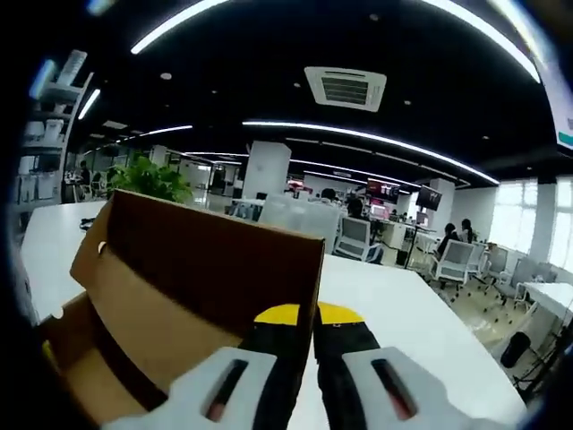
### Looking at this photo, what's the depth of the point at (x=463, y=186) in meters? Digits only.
4.14

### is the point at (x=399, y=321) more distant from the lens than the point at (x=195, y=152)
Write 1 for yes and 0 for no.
0

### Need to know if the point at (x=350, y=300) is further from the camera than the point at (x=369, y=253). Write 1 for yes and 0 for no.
0

